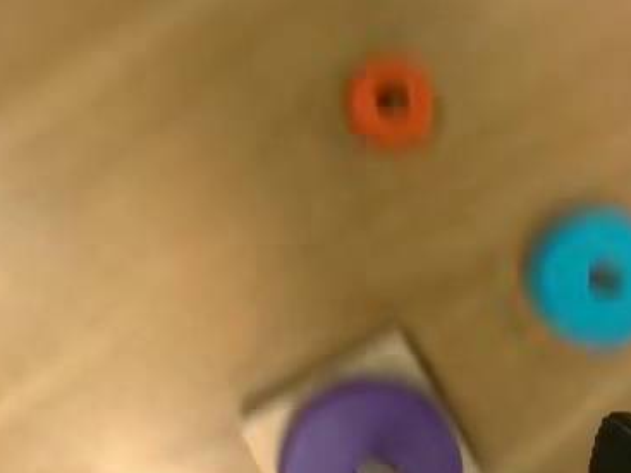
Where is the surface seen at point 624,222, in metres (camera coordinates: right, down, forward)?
(0.142, -0.007, 0.322)

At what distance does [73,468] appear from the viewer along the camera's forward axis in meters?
0.306

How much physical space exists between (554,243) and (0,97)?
0.271 m

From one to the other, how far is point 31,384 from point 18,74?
5.84 inches

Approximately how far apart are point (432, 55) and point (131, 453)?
0.788 ft

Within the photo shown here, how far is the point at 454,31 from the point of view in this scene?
1.114ft

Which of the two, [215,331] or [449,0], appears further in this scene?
[449,0]

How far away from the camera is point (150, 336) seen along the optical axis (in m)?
0.314

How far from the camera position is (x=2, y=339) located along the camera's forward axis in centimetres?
30.5

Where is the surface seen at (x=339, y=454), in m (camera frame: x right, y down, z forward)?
(0.009, 0.090, 0.281)

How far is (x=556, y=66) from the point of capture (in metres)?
0.345

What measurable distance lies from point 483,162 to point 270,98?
10.9 cm

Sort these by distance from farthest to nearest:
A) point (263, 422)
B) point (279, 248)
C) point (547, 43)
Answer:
point (547, 43) → point (279, 248) → point (263, 422)

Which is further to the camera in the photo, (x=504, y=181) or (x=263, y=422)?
(x=504, y=181)

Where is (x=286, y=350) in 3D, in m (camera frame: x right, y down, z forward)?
(-0.014, 0.054, 0.320)

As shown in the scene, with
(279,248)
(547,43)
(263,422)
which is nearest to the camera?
(263,422)

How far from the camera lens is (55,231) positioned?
0.311m

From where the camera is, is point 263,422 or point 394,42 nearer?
point 263,422

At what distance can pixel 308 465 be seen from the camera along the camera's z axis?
280 mm

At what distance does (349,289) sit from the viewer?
326 mm

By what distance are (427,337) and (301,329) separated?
0.060 metres

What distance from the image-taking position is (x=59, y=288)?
310 mm

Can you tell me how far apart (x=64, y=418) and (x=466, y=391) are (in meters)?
0.190
